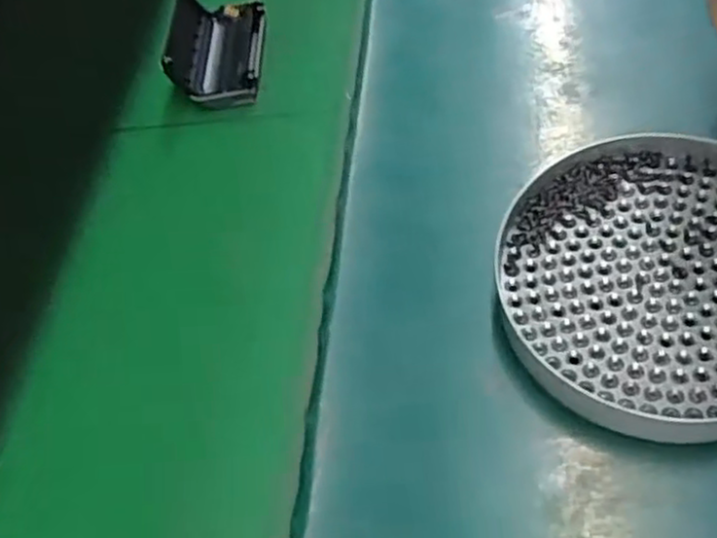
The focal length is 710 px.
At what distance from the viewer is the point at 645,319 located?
24.2cm

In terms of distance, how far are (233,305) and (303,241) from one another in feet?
0.138

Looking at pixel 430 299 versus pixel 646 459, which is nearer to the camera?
pixel 646 459

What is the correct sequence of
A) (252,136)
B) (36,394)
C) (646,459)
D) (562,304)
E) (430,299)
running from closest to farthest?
(646,459) < (562,304) < (430,299) < (36,394) < (252,136)

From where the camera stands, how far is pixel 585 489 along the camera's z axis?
0.747 feet

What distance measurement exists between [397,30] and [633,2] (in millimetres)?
116

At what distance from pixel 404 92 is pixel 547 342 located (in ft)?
0.492

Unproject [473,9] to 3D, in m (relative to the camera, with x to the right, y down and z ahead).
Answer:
(0.060, -0.135, 0.365)

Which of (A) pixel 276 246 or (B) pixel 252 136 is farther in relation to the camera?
(B) pixel 252 136

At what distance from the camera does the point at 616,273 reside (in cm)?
25.4

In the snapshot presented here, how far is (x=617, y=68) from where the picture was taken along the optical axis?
0.318 meters

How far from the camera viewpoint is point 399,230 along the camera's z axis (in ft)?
0.957

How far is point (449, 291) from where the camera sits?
27.8 centimetres

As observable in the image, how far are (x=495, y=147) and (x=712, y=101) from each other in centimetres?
9.6

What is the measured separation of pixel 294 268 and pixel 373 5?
6.10 inches

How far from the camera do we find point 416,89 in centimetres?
33.8

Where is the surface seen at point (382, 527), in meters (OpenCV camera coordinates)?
(0.008, 0.083, 0.232)

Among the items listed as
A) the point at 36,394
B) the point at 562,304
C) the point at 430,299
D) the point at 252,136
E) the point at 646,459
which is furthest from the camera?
the point at 252,136

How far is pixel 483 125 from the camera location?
1.047 feet

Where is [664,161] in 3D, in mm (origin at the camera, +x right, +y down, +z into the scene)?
(120, -42, 274)

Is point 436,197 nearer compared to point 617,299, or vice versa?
point 617,299

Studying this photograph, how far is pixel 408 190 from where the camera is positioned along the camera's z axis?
0.301 meters

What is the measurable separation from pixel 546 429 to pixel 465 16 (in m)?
0.222
